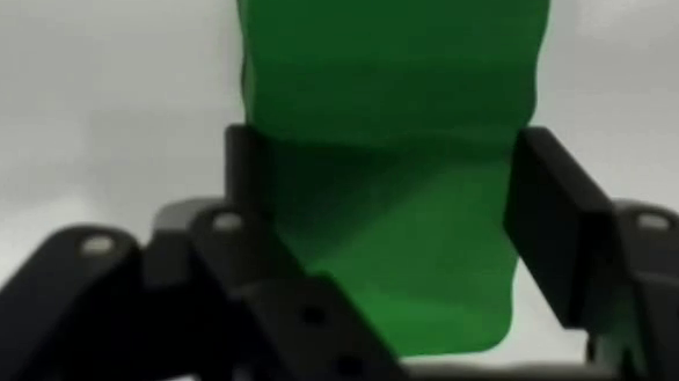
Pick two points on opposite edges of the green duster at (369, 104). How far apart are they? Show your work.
Actual span ≈ 5.6 cm
Opposite edges: (245, 106), (536, 102)
Span in the image = √((536 - 245)² + (106 - 102)²) = 291 px
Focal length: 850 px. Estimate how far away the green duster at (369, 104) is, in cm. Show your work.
Distance from the camera = focal length × actual span / span in the image = 850 × 5.6 / 291 = 16.4 cm
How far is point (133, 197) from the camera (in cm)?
28.5
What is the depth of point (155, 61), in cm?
26.5
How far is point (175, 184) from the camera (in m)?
0.28
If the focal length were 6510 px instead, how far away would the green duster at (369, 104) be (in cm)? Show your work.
Distance from the camera = focal length × actual span / span in the image = 6510 × 5.6 / 291 = 125.3 cm
